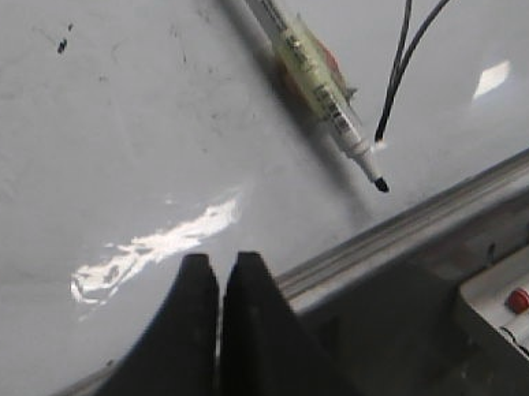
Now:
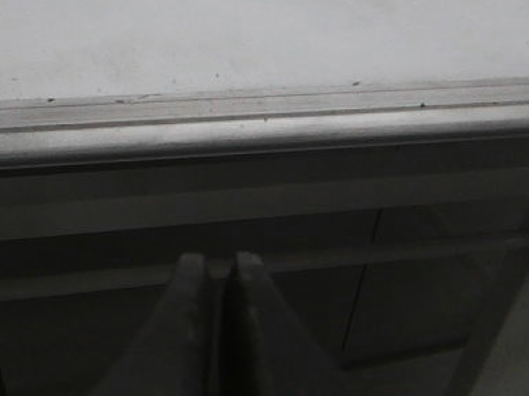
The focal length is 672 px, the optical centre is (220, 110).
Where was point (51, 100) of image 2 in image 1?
out of view
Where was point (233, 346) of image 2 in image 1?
on the gripper
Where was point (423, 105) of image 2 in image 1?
hidden
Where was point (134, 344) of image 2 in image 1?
on the gripper
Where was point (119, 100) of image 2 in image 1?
out of view
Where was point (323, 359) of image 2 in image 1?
on the gripper
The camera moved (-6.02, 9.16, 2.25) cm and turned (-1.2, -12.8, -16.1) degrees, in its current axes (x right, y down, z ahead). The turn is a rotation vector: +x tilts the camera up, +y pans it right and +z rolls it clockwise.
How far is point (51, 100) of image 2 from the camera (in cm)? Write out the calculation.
Same point in image 1: out of view, so can't triangulate
Depth by eye ≈ 22.4 cm
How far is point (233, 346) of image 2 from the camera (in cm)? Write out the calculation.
Same point in image 1: it moves with the camera, so can't triangulate
Depth by eye ≈ 9.8 cm
